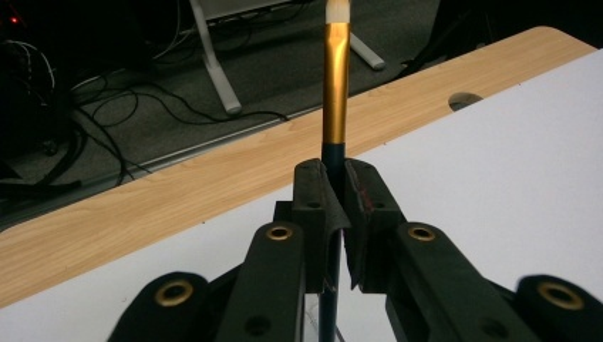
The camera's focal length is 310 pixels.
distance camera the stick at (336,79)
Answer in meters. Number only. 0.096
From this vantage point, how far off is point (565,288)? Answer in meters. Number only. 0.057
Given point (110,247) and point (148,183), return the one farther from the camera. point (148,183)
